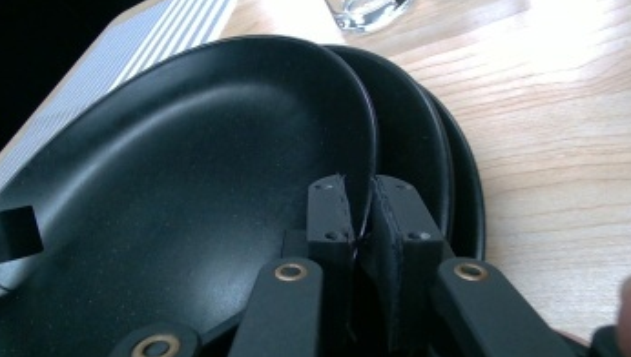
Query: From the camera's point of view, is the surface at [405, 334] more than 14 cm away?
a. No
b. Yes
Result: a
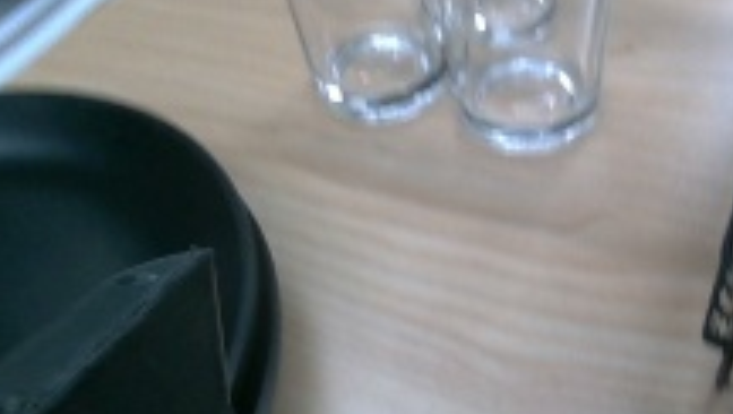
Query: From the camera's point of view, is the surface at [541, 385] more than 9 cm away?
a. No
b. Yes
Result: b
